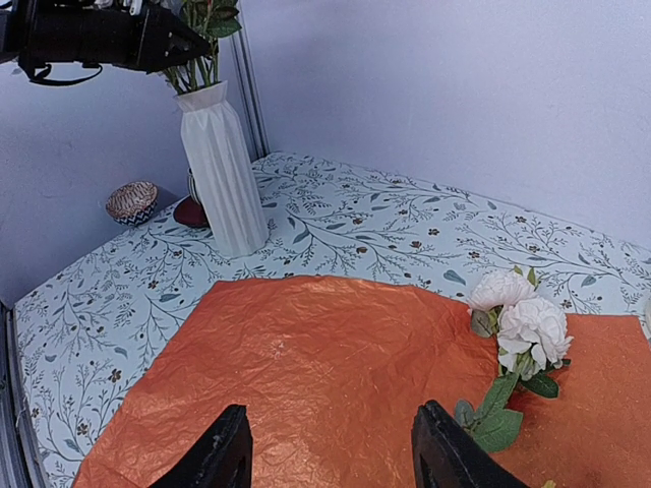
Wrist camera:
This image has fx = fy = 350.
Measured from the camera, the surface at [100, 80] is 20.9 in away.
A string stretched from the surface at [100, 80] to the surface at [77, 164] would measure 6.8 in.
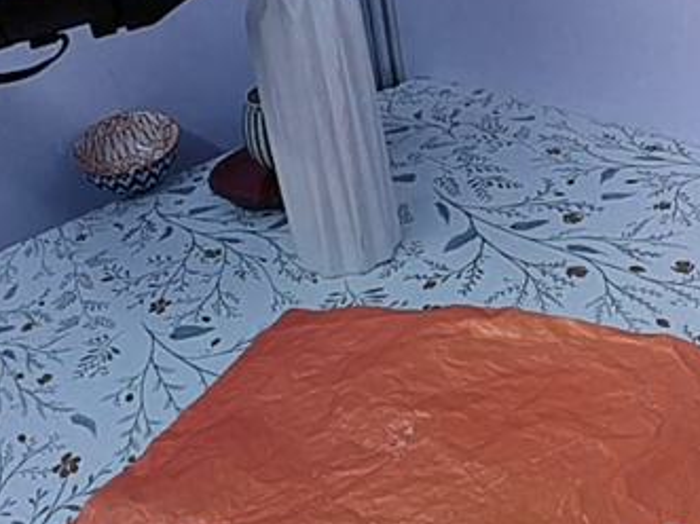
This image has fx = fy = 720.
Measured from the camera, the surface at [371, 326] is 17.0 in away.
A string stretched from the surface at [9, 423] to the surface at [197, 438] would measure 5.7 in.
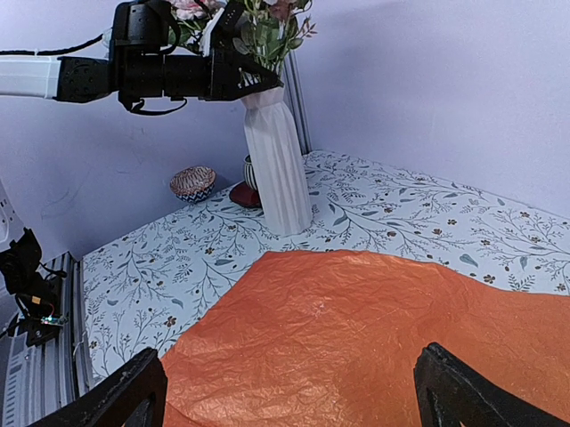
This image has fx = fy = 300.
Measured from the camera, the surface at [532, 69] is 13.1 in away.
A string stretched from the surface at [256, 122] to the surface at [532, 69] would measure 17.8 in.
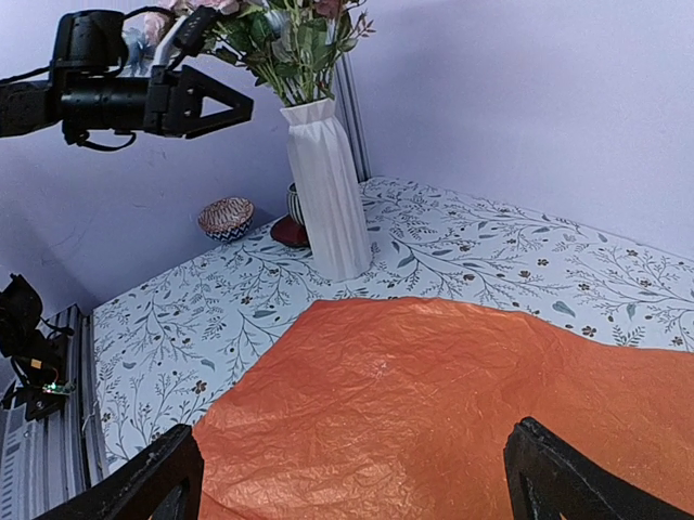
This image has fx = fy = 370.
Measured from the camera, the surface at [345, 198] is 17.8 in away.
A string stretched from the surface at [523, 189] to the surface at [303, 442] would measure 20.7 in.
